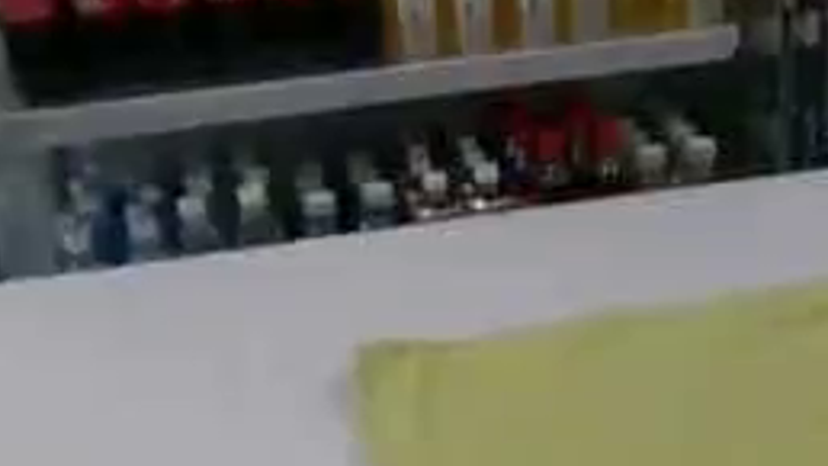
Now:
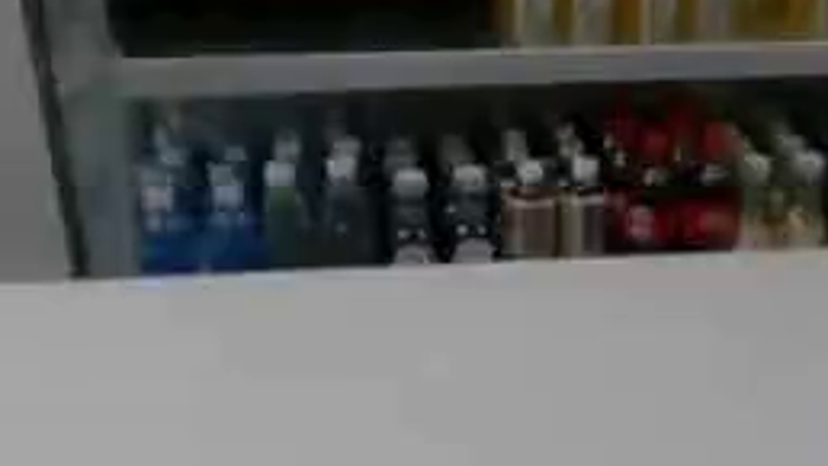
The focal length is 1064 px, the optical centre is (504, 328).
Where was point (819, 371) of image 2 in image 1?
[641, 291]
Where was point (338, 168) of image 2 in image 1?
[248, 196]
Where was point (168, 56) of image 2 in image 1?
[73, 104]
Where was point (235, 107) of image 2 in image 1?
[145, 149]
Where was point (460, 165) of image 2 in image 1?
[366, 182]
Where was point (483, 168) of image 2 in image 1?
[388, 183]
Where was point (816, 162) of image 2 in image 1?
[709, 146]
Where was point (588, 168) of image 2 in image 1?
[490, 173]
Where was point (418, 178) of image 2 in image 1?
[327, 198]
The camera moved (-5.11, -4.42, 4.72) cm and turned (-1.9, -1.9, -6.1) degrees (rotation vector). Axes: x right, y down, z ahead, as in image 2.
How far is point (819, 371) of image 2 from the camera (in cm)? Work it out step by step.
In image 1: (641, 291)
Lens distortion: small
Corrected for the turn = (641, 291) rotated by (1.9, 1.9, 6.1) degrees = (682, 272)
Parallax in x = 682 - 819 = -137 px
Pixels from centre = 682 - 504 = 178 px
Depth = (focal length * move right - pixels from centre * move ahead) / parallax = (1064 * (-5.11) - 178 * 4.72) / (-137) = (-5437.04 - 840.16) / (-137) = -6277.2 / (-137) = 45.8 cm
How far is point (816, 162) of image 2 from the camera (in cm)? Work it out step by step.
In image 1: (709, 146)
Lens distortion: small
Corrected for the turn = (709, 146) rotated by (1.9, 1.9, 6.1) degrees = (767, 133)
Parallax in x = 767 - 816 = -49 px
Pixels from centre = 767 - 504 = 263 px
Depth = (focal length * move right - pixels from centre * move ahead) / parallax = (1064 * (-5.11) - 263 * 4.72) / (-49) = (-5437.04 - 1241.36) / (-49) = -6678.4 / (-49) = 136.3 cm
